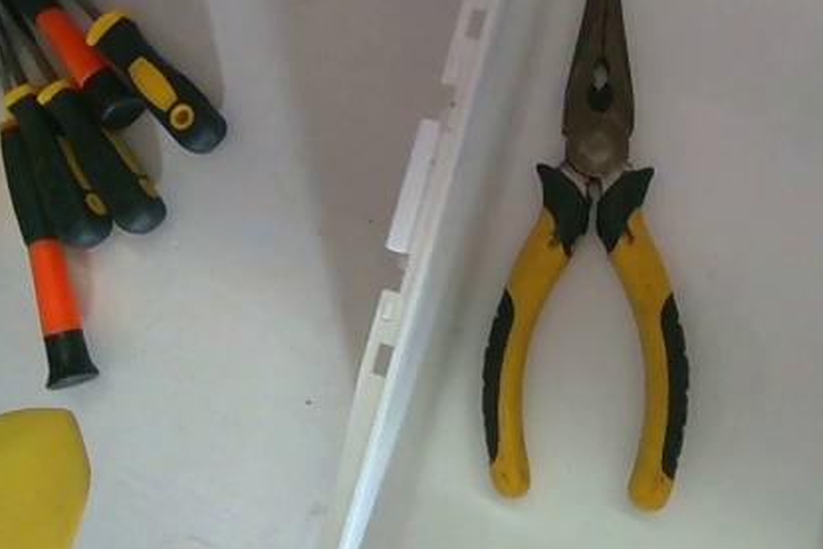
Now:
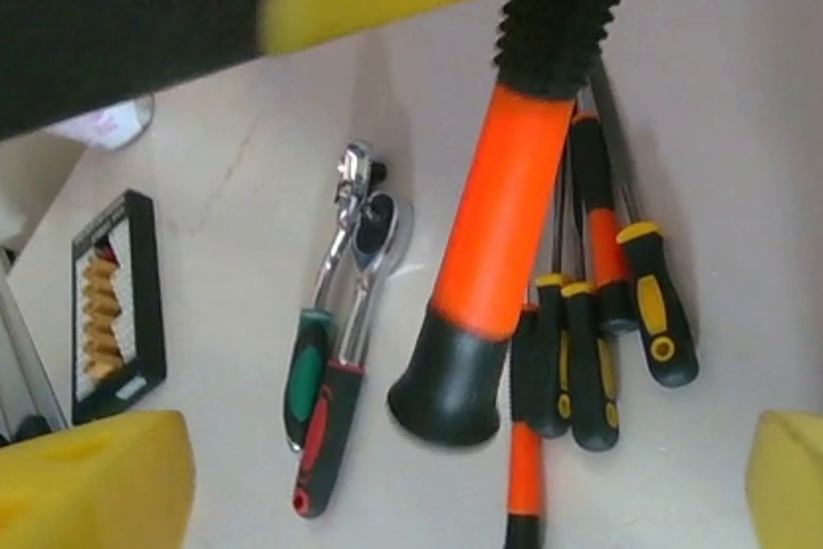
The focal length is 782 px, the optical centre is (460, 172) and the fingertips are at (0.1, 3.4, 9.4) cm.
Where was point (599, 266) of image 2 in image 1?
[73, 64]
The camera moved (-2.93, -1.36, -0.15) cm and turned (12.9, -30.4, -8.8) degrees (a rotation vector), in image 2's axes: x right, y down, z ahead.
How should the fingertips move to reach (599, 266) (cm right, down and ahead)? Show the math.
Same point in image 1: (73, 64)
Lens distortion: small
Without the rotation = (73, 64) rotated by (-12.9, 30.4, 8.8) degrees = (522, 225)
Shift in x = 522 - 599 = -77 px
Pixels from centre = 522 - 460 = 62 px
Depth = (focal length · move right - pixels from centre · move ahead) / shift = (782 · (-2.93) - 62 · (-0.15)) / (-77) = (-2291.26 - (-9.3)) / (-77) = -2281.96 / (-77) = 29.6 cm
Right of the camera = (x - centre x) · depth / focal length = (599 - 460) · 29.6 / 782 = 5.3 cm
Down from the camera = (y - centre y) · depth / focal length = (266 - 172) · 29.6 / 782 = 3.6 cm
From the fingertips = (right, down, depth) - fingertips = (5.3, 3.6, 29.6) - (0.1, 3.4, 9.4) = (5.2, 0.2, 20.2) cm
Between the fingers? no
